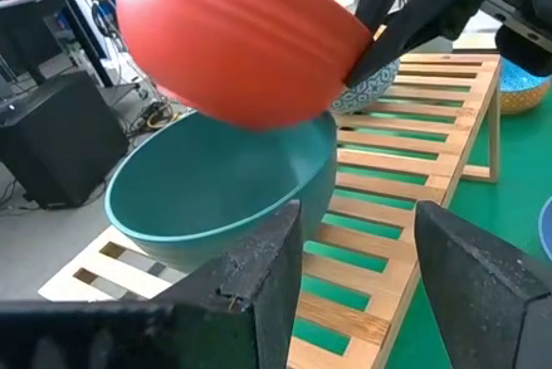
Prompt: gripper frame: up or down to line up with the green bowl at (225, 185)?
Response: down

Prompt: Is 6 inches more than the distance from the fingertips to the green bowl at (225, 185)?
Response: no

